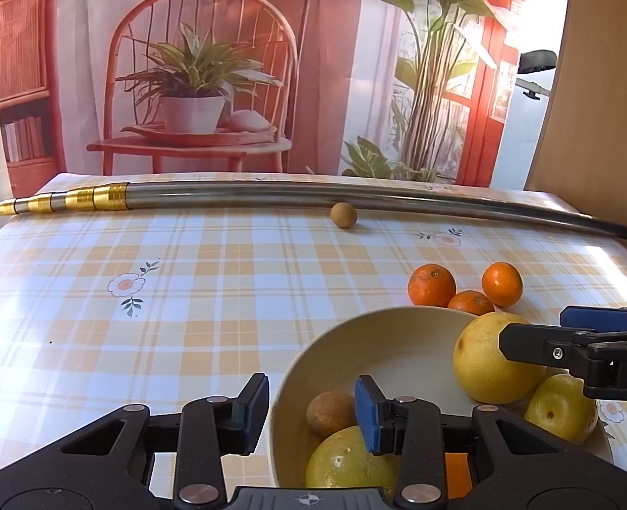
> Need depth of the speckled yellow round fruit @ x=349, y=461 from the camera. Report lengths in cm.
About 12.4 centimetres
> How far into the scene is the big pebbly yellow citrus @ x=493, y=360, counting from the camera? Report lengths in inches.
About 7.1 inches
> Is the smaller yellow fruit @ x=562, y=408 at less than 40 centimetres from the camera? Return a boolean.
True
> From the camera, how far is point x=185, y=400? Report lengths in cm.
About 19.4 centimetres
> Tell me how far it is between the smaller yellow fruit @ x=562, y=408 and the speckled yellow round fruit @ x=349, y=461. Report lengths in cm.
About 12.6 centimetres
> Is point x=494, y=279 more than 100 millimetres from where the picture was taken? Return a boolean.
True
